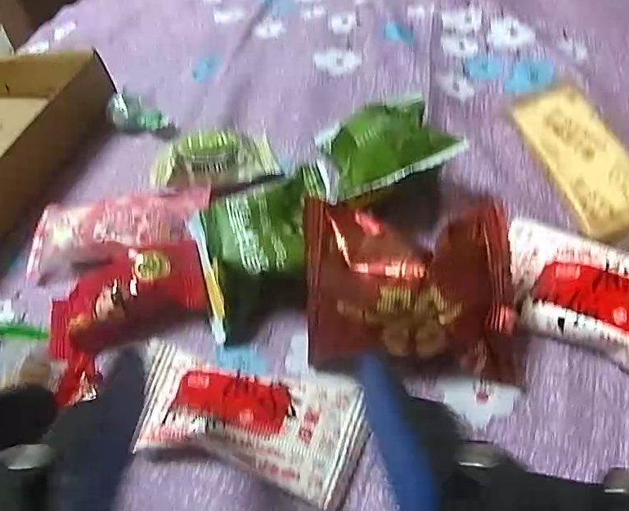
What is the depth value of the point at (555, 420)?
Approximately 12.9 centimetres
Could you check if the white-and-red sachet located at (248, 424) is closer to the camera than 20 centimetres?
Yes
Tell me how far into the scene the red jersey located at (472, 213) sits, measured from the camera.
No red jersey in this image
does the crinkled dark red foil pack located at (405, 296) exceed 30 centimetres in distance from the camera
No
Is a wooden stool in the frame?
No
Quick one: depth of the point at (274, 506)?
Approximately 13.3 centimetres
